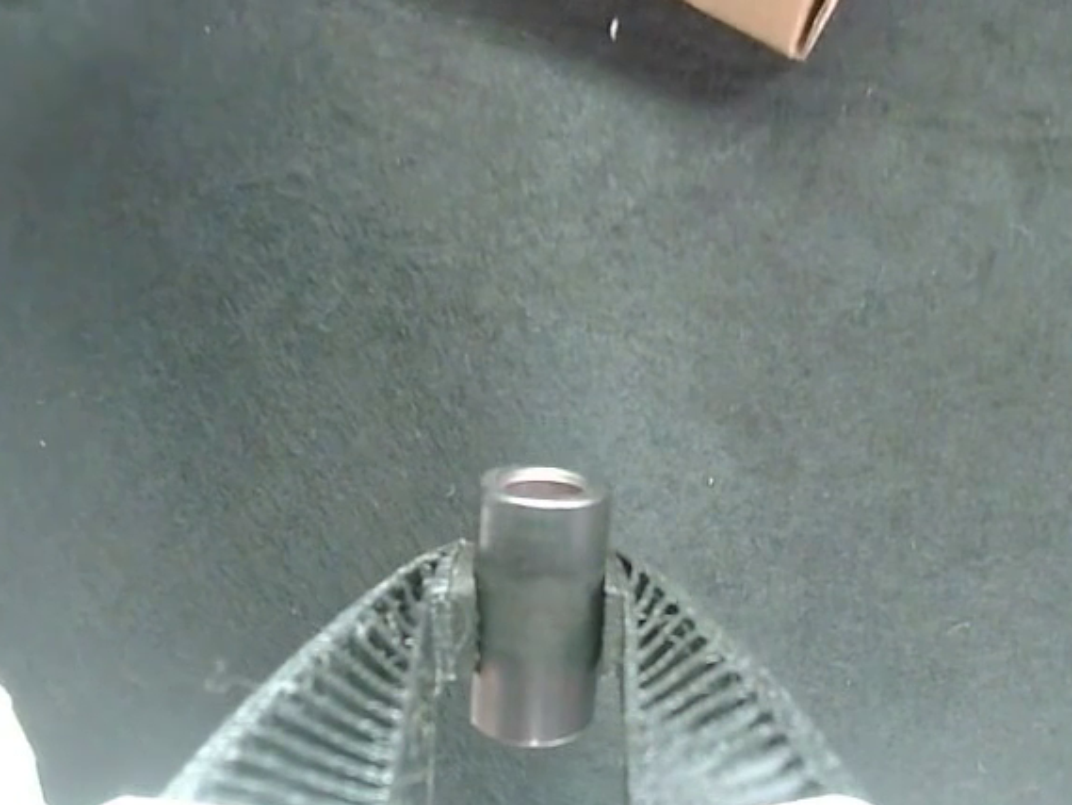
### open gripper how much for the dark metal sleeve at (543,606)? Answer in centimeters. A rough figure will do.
2 centimeters

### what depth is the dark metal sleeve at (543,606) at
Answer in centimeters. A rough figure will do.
12 centimeters

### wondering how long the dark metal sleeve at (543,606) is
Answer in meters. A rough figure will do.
0.04 meters

